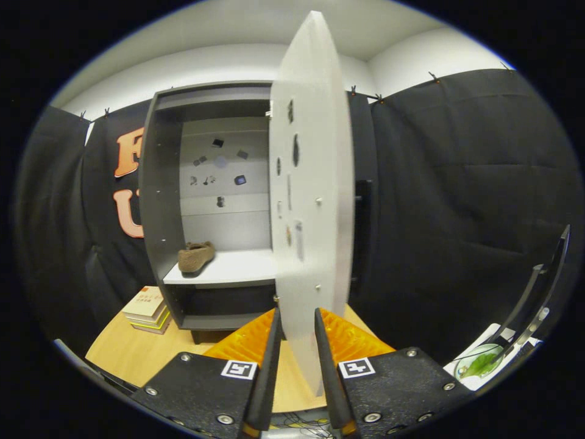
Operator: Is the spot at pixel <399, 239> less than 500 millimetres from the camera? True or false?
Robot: false
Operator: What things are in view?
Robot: An open cabinet, a brown shoe, a stack of books, orange letters, black curtains, something green on the right, and the gripper.
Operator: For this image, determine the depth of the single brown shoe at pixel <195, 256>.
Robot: 468 millimetres
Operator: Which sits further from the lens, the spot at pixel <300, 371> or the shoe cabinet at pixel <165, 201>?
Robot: the shoe cabinet at pixel <165, 201>
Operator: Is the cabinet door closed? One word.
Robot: No
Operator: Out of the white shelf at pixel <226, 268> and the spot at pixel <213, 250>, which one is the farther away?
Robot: the spot at pixel <213, 250>
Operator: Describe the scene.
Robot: A two-fingered gripper is in front of a grey cabinet whose white door stands open. A brown shoe sits on a white shelf inside, and a stack of books is on the wooden surface to the left. Black curtains cover the walls around it, with orange letters hanging on the left.
